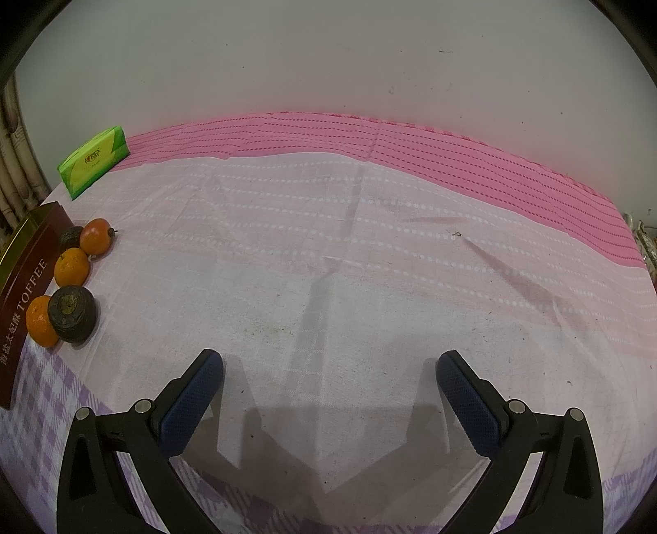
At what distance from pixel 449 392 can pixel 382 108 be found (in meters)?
0.335

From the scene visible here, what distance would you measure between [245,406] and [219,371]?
19mm

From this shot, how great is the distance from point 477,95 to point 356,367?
351 millimetres

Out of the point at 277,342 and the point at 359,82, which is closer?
the point at 277,342

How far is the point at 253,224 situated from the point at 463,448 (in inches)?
6.97

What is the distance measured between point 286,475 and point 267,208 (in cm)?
16.3

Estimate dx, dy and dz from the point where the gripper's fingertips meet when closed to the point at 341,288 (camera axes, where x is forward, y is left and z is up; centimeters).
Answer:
(0.2, -0.5, 3.3)

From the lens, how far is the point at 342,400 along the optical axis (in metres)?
0.098

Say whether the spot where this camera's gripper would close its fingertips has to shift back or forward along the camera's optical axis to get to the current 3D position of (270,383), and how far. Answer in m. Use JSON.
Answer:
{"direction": "back", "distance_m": 0.026}

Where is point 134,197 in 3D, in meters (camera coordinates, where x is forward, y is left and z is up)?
(0.200, 0.210, 0.090)

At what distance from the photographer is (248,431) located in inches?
3.54

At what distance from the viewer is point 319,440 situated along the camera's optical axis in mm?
87

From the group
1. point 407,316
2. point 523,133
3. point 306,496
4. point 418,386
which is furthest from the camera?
point 523,133

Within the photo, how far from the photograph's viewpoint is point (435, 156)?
0.747ft

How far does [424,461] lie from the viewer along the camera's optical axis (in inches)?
3.19

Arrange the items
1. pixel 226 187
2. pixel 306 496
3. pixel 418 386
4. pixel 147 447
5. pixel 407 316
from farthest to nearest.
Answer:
pixel 226 187 → pixel 407 316 → pixel 418 386 → pixel 306 496 → pixel 147 447

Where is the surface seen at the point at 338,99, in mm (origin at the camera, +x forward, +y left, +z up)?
(279, -10, 247)

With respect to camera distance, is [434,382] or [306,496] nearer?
[306,496]

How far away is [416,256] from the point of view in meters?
0.144

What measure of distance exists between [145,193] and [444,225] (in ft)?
0.918

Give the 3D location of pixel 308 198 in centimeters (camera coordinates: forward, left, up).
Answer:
(17.7, 1.6, 6.0)

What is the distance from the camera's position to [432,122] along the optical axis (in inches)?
10.71

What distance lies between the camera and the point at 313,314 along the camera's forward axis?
0.123 metres

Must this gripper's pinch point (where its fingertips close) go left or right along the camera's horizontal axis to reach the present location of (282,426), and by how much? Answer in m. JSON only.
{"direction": "left", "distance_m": 0.021}

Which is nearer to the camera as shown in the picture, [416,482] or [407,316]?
[416,482]

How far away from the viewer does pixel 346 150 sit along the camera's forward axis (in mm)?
228

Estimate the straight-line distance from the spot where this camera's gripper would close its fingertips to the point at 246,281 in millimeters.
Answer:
60
